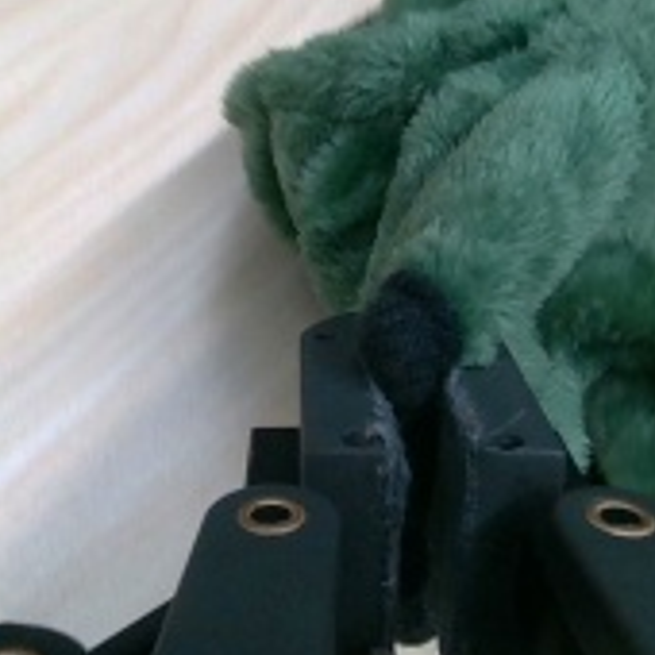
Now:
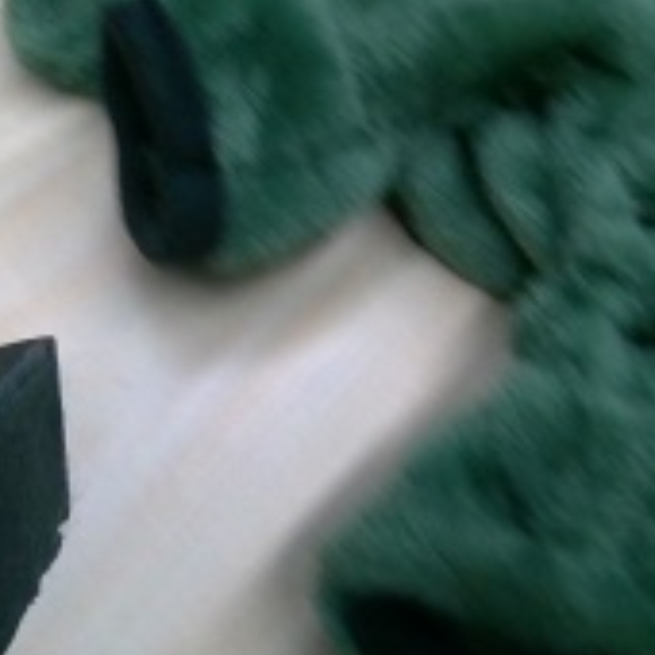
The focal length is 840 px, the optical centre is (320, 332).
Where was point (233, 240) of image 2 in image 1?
hidden
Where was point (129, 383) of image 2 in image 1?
hidden
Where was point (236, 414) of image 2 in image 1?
out of view
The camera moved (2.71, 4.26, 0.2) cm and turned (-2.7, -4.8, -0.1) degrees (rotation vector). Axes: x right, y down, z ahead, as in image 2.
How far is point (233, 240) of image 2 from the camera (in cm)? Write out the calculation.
Same point in image 1: hidden, so can't triangulate
Depth ≈ 15.6 cm
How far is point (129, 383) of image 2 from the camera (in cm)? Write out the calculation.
Same point in image 1: hidden, so can't triangulate
Depth ≈ 16.3 cm
